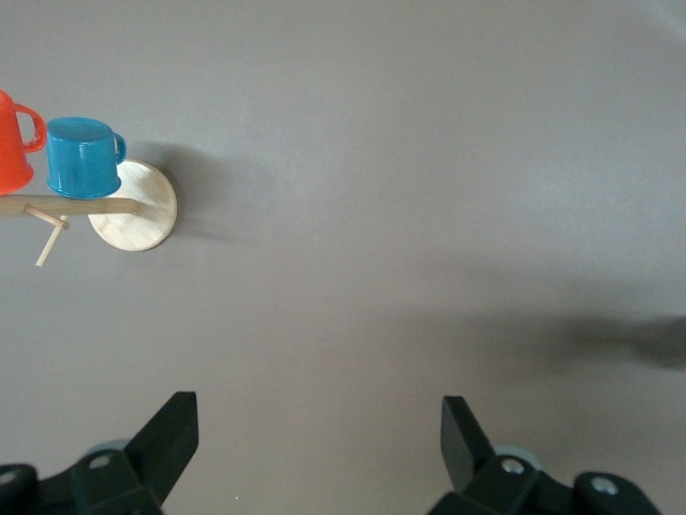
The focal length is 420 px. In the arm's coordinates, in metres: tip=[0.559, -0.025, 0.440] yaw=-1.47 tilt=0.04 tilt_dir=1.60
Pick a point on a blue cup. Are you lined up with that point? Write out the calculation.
Blue cup: pixel (87, 150)
Going straight down, the gripper lands at: (351, 278)
Error right in the picture ≈ -0.278 m
Error up in the picture ≈ 0.164 m
Picture right, in the arm's axes = (cos(yaw), sin(yaw)) = (cos(-1.47), sin(-1.47)) = (0.101, -0.995)
Picture up, in the arm's axes = (-sin(yaw), cos(yaw)) = (0.995, 0.101)
Move = error right * picture right + error up * picture up = -0.278 * (0.101, -0.995) + 0.164 * (0.995, 0.101) = (0.135, 0.293) m
New position = tip + move = (0.559, -0.025) + (0.135, 0.293) = (0.694, 0.268) m
Length of the move = sqrt(0.135^2 + 0.293^2) = 0.323 m
Lined up (within 0.02 m)? 0.323 >= 0.02, so no
